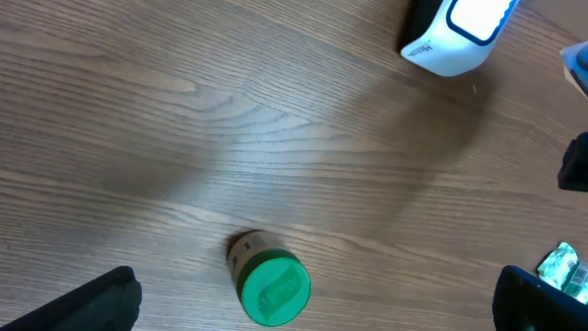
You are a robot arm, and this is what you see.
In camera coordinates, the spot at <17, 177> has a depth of 29.3 cm.
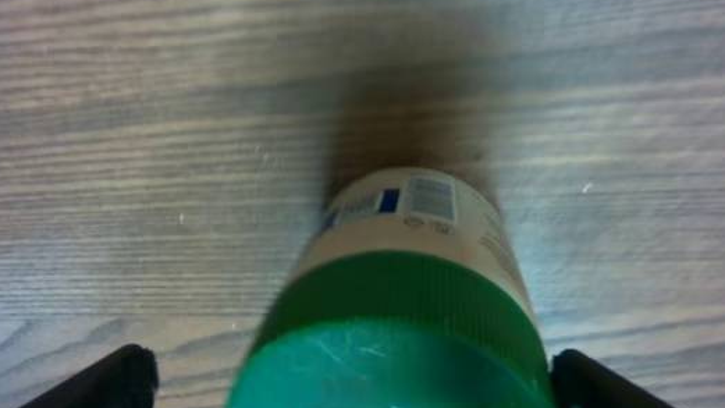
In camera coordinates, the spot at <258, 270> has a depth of 17.6 cm.
